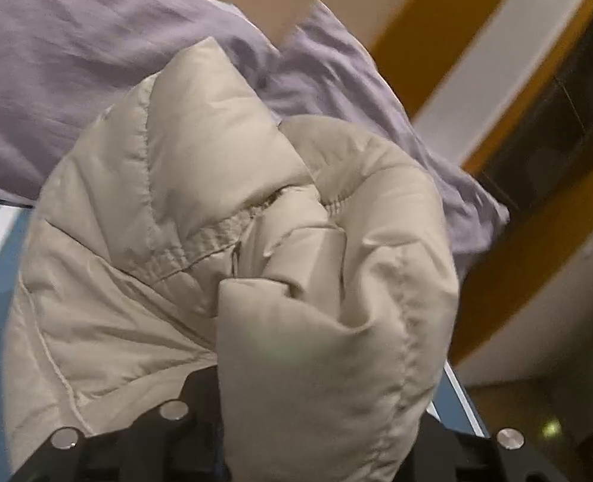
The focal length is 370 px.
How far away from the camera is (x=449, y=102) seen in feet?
2.088

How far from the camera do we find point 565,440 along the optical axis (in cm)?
241.2

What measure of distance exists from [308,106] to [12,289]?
420 millimetres

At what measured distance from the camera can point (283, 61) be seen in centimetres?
45.7

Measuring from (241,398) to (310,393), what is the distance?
16 mm

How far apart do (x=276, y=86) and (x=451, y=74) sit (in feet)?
1.179

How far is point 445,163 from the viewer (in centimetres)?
63.2

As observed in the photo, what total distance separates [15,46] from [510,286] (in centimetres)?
177.1

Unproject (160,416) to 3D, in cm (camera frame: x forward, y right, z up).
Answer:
(7.2, -3.1, -4.0)

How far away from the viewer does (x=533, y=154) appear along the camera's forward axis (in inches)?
47.32

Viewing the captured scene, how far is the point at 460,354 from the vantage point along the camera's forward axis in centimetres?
154.0

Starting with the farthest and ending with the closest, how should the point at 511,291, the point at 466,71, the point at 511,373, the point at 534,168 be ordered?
the point at 511,373 > the point at 511,291 > the point at 534,168 > the point at 466,71

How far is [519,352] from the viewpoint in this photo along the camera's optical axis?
191.4 centimetres

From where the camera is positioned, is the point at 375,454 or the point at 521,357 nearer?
the point at 375,454

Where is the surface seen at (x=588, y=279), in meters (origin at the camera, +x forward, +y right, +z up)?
(1.574, 1.647, -0.197)

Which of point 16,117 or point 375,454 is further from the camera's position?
point 16,117

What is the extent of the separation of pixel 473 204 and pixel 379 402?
0.736 m

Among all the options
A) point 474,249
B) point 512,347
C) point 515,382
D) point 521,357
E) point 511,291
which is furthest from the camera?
point 515,382

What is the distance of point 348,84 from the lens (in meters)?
0.468

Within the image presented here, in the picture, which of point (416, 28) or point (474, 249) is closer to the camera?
point (416, 28)

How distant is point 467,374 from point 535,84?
1608 millimetres

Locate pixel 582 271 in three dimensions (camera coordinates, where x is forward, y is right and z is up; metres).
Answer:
(1.447, 1.460, -0.143)

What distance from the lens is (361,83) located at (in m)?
0.470
